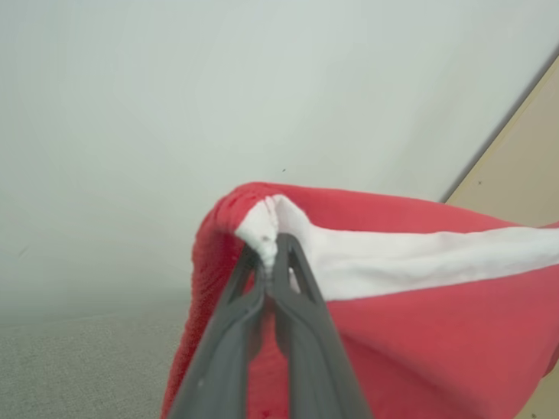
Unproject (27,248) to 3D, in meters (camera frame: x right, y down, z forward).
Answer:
(-0.322, 0.050, 0.456)

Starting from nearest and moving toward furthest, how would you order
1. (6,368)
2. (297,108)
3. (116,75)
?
(6,368) < (116,75) < (297,108)

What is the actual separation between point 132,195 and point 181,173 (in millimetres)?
81

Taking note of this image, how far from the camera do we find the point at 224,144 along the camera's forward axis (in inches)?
23.55

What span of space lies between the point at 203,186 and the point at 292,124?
0.197 metres

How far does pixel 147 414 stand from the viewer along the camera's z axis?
375 millimetres

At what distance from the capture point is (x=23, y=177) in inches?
16.41

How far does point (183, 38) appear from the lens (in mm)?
471

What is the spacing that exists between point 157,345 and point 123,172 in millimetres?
235

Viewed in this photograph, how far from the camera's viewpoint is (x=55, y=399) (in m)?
0.339

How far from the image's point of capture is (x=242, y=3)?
50.0cm

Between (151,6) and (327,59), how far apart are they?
0.323m

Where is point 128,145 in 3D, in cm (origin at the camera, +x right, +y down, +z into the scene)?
(-19.9, -8.5, 49.1)

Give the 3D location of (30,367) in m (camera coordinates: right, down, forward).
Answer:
(-0.259, 0.164, 0.359)

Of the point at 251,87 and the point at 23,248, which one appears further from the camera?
the point at 251,87

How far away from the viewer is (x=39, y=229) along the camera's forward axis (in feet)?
1.498

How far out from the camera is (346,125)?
78.2cm

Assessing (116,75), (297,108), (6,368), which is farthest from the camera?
(297,108)

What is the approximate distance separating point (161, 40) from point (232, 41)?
0.345ft

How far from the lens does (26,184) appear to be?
0.422 m

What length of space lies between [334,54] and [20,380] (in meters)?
0.643

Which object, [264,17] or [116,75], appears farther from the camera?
[264,17]

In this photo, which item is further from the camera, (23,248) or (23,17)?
(23,248)
